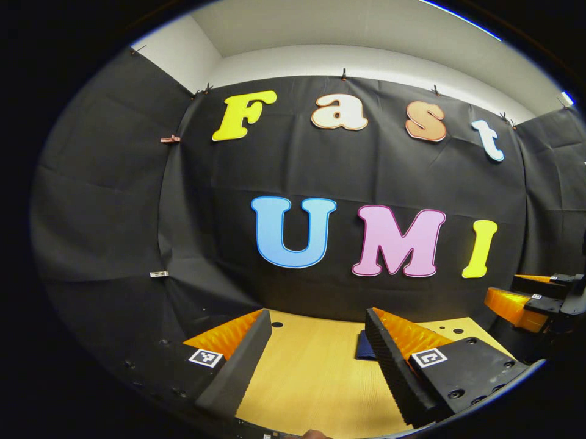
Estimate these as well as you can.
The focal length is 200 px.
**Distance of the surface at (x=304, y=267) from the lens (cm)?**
roughly 80.1 centimetres

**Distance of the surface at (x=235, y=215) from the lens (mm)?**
roughly 871 millimetres

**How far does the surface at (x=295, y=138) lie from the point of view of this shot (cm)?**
roughly 79.6 centimetres

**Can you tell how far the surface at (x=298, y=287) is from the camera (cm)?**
roughly 83.0 centimetres

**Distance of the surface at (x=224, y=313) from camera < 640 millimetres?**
no

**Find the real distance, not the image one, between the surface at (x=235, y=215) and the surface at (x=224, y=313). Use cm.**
roughly 64.1 centimetres

